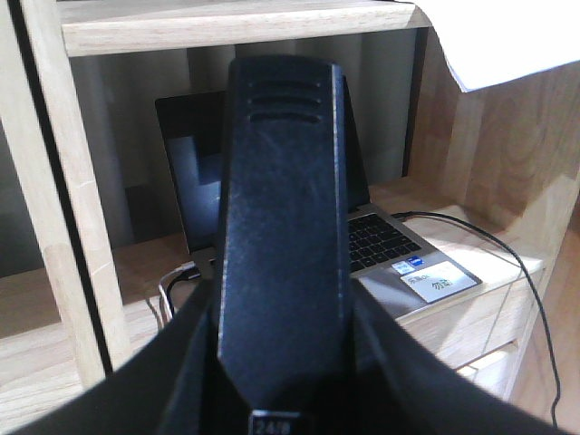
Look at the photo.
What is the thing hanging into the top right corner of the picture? It is a plain white, sheet-like item, though it isn't clear exactly what it is.
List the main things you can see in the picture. Dark rounded object, laptop, cables, wooden shelf unit, white sheet-like item
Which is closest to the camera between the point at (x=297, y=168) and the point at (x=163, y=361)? the point at (x=163, y=361)
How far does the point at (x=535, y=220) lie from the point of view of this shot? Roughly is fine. 25 in
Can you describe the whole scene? An open laptop sits on a light wooden shelf unit, with cables running from it on both sides. A large dark, rounded object close to the camera blocks the middle of the view. Something white hangs into the top right corner.
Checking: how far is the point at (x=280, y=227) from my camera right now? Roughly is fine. 4 in
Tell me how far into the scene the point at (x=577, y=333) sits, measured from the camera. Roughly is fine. 25 in
